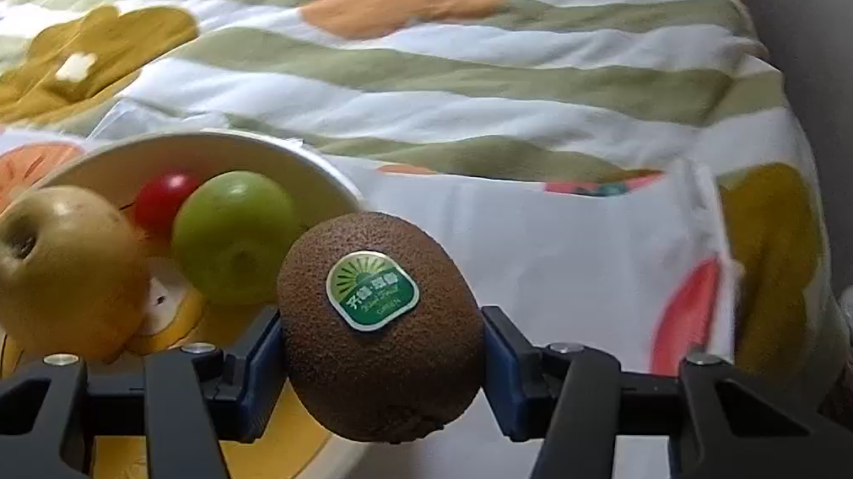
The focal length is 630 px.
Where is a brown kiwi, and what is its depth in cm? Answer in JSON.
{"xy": [381, 325], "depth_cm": 11.8}
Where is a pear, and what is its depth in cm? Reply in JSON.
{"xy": [65, 266], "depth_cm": 20.7}
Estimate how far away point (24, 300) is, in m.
0.205
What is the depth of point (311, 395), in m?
0.122
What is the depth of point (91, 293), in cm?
21.2
